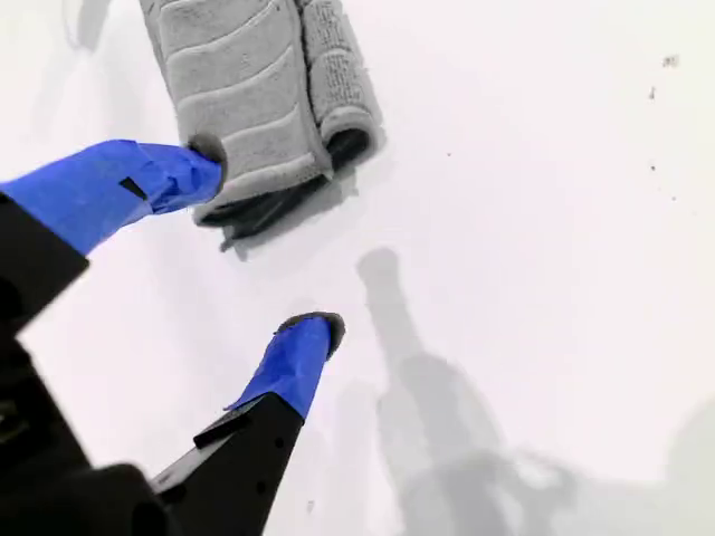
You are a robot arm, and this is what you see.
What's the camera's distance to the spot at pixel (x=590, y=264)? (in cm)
~15.7 cm
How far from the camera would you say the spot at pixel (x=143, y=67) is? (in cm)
~32.3 cm
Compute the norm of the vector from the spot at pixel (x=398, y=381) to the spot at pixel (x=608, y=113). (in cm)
~11.8 cm
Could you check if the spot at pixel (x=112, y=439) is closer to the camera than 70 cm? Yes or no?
yes
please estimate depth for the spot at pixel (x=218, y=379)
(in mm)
~261 mm
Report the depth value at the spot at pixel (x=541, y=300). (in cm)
~16.6 cm
